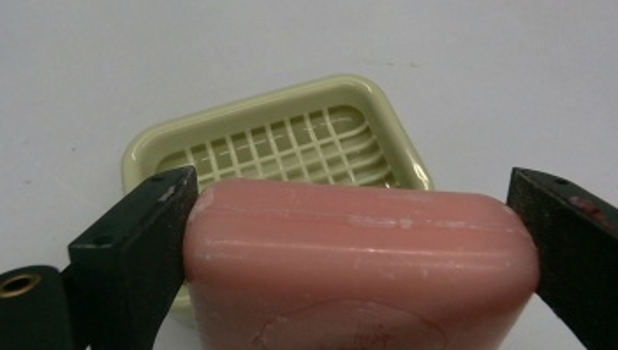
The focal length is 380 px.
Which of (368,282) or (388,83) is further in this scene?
(388,83)

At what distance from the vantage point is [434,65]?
0.226m

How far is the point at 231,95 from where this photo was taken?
0.720 feet

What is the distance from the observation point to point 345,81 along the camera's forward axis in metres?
0.181

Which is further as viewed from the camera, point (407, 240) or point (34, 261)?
point (34, 261)

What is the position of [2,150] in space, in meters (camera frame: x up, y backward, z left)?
(0.013, -0.206, 0.165)

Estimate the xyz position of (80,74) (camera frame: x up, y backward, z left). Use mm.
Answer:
(61, -230, 138)

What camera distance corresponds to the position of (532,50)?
23.0 centimetres

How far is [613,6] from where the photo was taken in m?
0.247

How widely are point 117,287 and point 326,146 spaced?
0.428 ft

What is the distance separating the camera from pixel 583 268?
70 millimetres

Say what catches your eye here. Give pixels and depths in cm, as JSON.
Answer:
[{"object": "pale yellow soap dish", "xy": [280, 143], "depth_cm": 18.4}, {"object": "pink soap bar", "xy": [354, 285], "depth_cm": 7.2}]

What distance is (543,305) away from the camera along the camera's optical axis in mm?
163

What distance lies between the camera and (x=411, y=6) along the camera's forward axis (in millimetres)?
250

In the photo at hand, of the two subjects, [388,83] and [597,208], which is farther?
[388,83]

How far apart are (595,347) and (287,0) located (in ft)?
0.815

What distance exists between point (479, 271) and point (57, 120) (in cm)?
23.0

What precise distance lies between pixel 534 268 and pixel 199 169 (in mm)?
144
